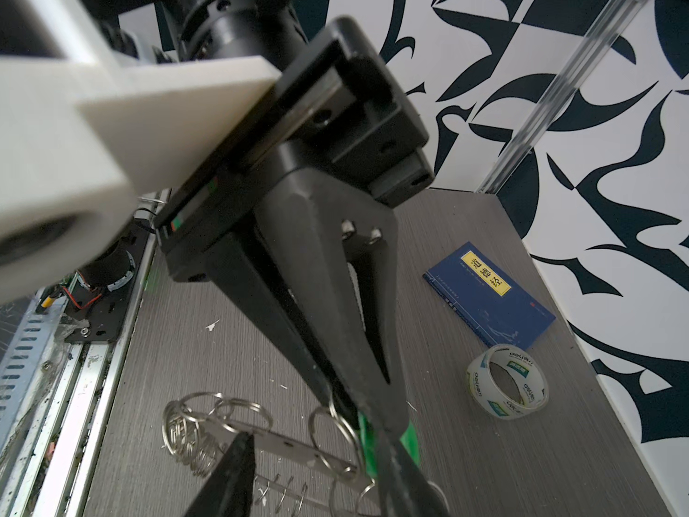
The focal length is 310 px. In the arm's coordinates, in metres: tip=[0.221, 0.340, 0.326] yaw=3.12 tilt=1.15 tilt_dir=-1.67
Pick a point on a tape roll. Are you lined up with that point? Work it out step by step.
Tape roll: pixel (500, 403)
Where the gripper would land if lowered straight down: (262, 511)
Gap right in the image ≈ 0.298 m
Gap up in the image ≈ 0.107 m
Image right, in the arm's axes = (cos(yaw), sin(yaw)) = (cos(3.12), sin(3.12)) = (-1.000, 0.022)
Image up, in the arm's axes = (-sin(yaw), cos(yaw)) = (-0.022, -1.000)
Move = gap right × image right + gap up × image up = 0.298 × (-1.000, 0.022) + 0.107 × (-0.022, -1.000) = (-0.300, -0.100) m
New position = tip + move = (0.221, 0.340) + (-0.300, -0.100) = (-0.079, 0.240) m
Length of the move = √((-0.300)² + (-0.100)²) = 0.316 m
Lined up (within 0.02 m)? 0.316 ≥ 0.02, so no
